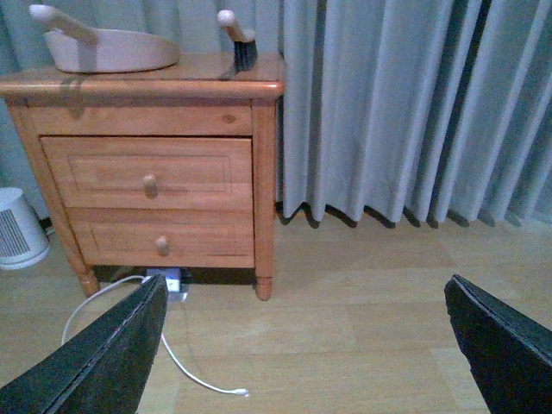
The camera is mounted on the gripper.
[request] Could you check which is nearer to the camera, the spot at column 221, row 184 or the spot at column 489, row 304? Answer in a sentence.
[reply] The spot at column 489, row 304 is nearer.
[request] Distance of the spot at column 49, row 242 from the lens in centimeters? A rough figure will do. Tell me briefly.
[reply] Around 105 centimetres.
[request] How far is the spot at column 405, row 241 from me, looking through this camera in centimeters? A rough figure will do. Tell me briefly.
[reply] Depth: 106 centimetres.
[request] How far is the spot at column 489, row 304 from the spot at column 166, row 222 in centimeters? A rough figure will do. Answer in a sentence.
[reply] It's about 67 centimetres.
